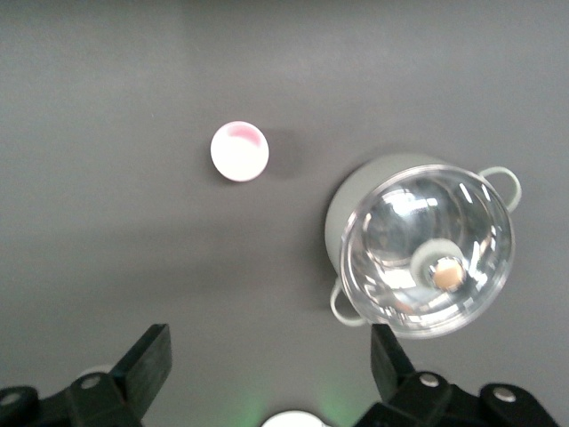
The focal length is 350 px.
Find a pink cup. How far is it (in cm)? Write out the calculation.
Pixel: (239, 150)
Opposite edges: (218, 130), (261, 173)
Apparent span = sqrt((261 - 218)^2 + (173 - 130)^2) = 61 px
Physical span: about 8.8 cm
Distance from the camera = focal length * physical span / apparent span = 350 * 8.8 / 61 = 50.5 cm
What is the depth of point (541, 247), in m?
0.618
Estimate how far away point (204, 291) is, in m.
0.601
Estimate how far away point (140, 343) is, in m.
0.130
